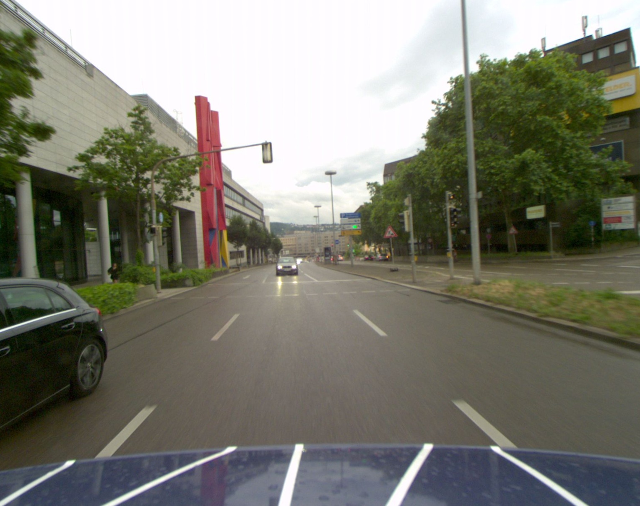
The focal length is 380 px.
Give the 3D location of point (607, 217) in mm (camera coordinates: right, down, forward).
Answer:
(24478, -2979, 34012)

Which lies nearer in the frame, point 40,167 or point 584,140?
point 40,167

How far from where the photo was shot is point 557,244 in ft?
130

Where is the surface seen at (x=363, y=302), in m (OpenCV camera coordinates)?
(1.32, 1.55, 12.02)

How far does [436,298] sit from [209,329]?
7.19m

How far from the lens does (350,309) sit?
10.9 m

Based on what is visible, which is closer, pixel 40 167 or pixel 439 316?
pixel 439 316

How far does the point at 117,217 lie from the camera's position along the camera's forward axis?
47566 mm

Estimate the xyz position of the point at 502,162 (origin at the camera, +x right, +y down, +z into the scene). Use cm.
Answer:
(1424, -711, 3091)

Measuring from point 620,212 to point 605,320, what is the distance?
33511mm

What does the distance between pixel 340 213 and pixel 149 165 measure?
67.8ft

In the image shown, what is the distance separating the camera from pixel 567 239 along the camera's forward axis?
38.6 meters

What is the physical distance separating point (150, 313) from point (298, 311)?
4.50 metres

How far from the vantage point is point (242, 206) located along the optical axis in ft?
252

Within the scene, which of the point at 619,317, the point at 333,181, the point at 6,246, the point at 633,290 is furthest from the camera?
the point at 333,181

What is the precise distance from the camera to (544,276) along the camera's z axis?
58.8ft

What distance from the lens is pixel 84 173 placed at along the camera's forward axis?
68.0 ft

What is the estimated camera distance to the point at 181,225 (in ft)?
154

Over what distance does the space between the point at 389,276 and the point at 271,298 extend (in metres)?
9.37

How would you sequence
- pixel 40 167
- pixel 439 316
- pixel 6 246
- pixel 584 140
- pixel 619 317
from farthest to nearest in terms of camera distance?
pixel 584 140 → pixel 6 246 → pixel 40 167 → pixel 439 316 → pixel 619 317

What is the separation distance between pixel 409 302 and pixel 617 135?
4393 centimetres

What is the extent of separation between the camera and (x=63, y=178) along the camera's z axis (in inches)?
870

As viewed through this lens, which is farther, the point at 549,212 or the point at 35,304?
the point at 549,212
